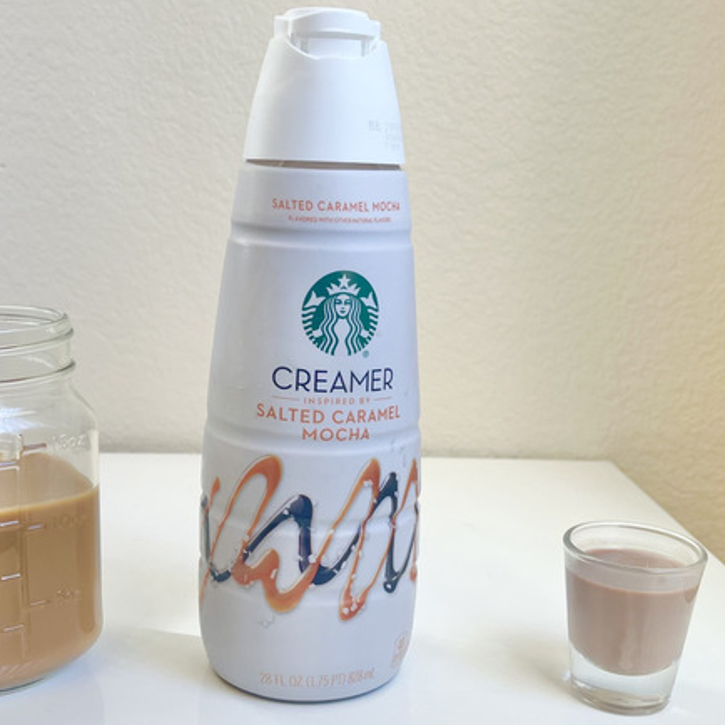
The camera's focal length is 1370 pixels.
| the shot glass grasp width | 4.4cm. |
| the creamer bottle / the shot glass larger | The creamer bottle. |
| the creamer bottle span across | 7.0cm. |
| lens-to-shot glass distance | 48.1cm. |
| gripper opening for the white bottle cap | 5.1cm. |
